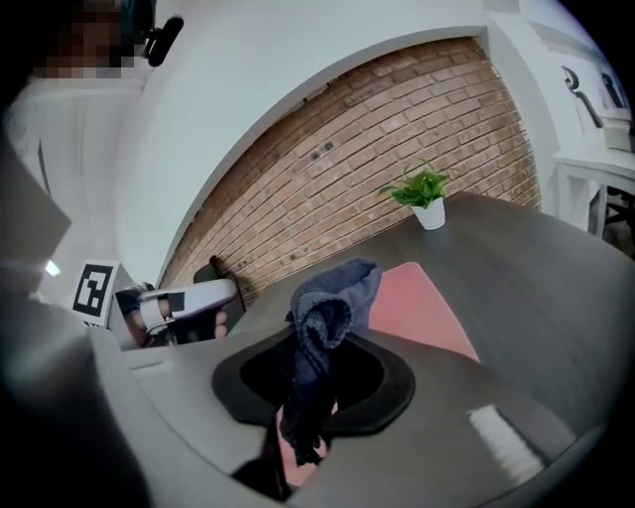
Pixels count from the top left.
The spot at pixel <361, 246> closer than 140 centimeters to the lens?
yes
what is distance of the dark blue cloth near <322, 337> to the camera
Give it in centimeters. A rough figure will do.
approx. 8 centimeters
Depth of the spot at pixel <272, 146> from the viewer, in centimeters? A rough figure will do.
approx. 60 centimeters
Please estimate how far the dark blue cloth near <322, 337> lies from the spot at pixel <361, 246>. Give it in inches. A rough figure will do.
approx. 23 inches
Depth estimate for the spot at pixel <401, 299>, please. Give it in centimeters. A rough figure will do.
approx. 29 centimeters
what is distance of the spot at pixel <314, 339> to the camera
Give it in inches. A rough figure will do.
approx. 3 inches
